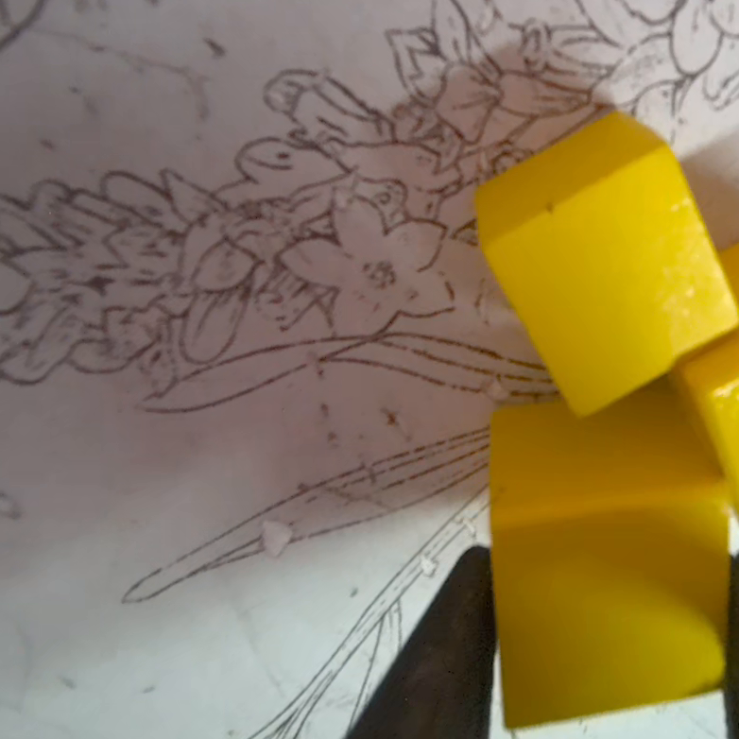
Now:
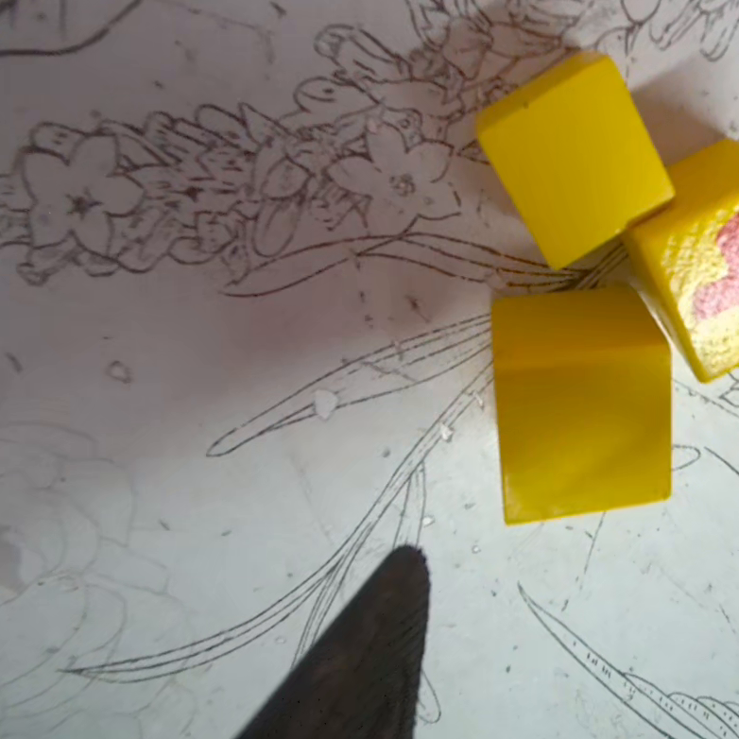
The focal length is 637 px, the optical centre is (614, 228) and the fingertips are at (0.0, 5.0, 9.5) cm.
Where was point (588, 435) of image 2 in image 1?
[614, 608]
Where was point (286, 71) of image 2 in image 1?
[225, 129]
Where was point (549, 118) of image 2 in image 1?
[581, 226]
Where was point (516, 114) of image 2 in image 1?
[537, 220]
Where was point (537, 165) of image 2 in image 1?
[561, 285]
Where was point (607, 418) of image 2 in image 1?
[639, 587]
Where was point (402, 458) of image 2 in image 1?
[372, 597]
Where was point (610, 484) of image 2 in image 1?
[639, 671]
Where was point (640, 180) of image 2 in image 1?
[696, 303]
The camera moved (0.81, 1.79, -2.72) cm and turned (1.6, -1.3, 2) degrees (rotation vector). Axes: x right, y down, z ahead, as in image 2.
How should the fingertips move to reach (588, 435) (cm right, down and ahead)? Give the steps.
Same point in image 1: (614, 608)
Lens distortion: small
With the camera's turn undone = (614, 608) rotated by (-1.6, 1.3, -2) degrees = (642, 632)
Shift in y = 632 - 435 = 197 px
Pixels from centre = 632 - 228 = 404 px
Depth = (focal length * move down - pixels from centre * move ahead) / shift = (637 * 1.79 - 404 * (-2.72)) / 197 = (1140.23 - (-1098.88)) / 197 = 2239.11 / 197 = 11.4 cm
Right of the camera ~ -0.5 cm
Down from the camera ~ 3.5 cm
Offset = (right, down, depth) - fingertips = (-0.5, 3.5, 11.4) - (0.0, 5.0, 9.5) = (-0.5, -1.5, 1.9) cm
Between the fingers? no
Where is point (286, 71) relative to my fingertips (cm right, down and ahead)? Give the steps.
Same point in image 1: (225, 129)
Lens distortion: small
With the camera's turn undone = (225, 129) rotated by (-1.6, 1.3, -2) degrees = (243, 161)
Shift in y = 161 - 71 = 90 px
Pixels from centre = 161 - 228 = -67 px
Depth = (focal length * move down - pixels from centre * move ahead) / shift = (637 * 1.79 - (-67) * (-2.72)) / 90 = (1140.23 - 182.24) / 90 = 957.99 / 90 = 10.6 cm
Right of the camera ~ -5.4 cm
Down from the camera ~ -2.4 cm
Offset = (right, down, depth) - fingertips = (-5.4, -2.4, 10.6) - (0.0, 5.0, 9.5) = (-5.4, -7.4, 1.1) cm
Between the fingers? no
